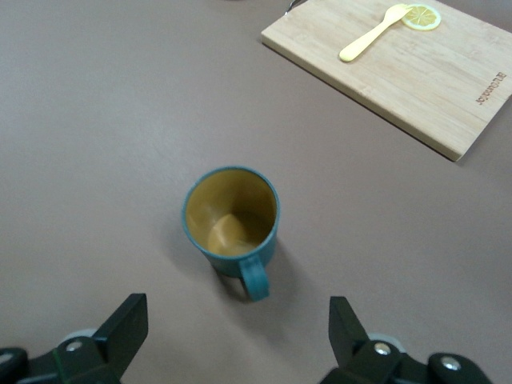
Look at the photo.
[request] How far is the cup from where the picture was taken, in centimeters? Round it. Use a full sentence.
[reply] The distance between the lens and the cup is 35 cm.
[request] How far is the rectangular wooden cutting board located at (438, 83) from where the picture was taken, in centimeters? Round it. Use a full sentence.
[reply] The distance between the lens and the rectangular wooden cutting board is 41 cm.
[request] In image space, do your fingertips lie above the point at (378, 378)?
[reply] Yes.
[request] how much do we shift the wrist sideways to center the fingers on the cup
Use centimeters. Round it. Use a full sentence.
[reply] The sideways correction needed to align the end effector with the cup is 2 cm to the left.
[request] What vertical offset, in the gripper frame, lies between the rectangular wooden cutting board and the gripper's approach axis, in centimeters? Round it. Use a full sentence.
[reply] The up/down offset of the rectangular wooden cutting board from the tool axis, in the gripper's frame, is 19 cm up.
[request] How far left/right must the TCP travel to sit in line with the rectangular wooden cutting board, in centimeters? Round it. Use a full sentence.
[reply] The lateral shift required before the jaws line up with the rectangular wooden cutting board is 25 cm to the right.
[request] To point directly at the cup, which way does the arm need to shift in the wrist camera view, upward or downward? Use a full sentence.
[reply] For the jaws to point directly at the cup, the camera frame direction is up.
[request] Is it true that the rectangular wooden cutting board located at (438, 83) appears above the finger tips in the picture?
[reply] Yes.
